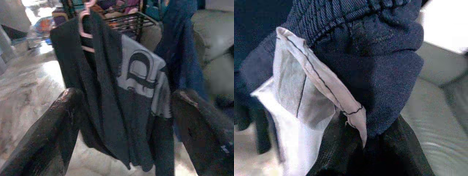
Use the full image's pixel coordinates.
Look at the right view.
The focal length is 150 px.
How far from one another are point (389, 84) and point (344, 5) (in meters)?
0.045

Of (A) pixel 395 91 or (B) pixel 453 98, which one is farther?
(B) pixel 453 98

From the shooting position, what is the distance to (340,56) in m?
0.076

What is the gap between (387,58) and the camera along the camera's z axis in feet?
0.228

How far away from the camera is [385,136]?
65mm

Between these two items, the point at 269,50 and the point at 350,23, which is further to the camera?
the point at 269,50

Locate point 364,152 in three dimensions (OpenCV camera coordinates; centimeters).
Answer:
(0.6, 3.0, 6.7)

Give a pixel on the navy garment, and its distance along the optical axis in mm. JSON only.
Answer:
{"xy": [380, 54], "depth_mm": 70}

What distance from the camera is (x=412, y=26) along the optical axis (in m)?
0.069

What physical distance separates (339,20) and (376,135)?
5.9 cm

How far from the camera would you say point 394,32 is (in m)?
0.069

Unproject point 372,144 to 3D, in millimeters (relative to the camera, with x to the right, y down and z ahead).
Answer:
(10, 26, 66)

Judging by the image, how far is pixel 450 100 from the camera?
2.720ft

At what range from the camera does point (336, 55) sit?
0.252 ft

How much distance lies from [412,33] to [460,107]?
915 mm

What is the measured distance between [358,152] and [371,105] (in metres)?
0.021

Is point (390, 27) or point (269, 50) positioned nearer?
point (390, 27)

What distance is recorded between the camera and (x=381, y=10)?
2.78 inches
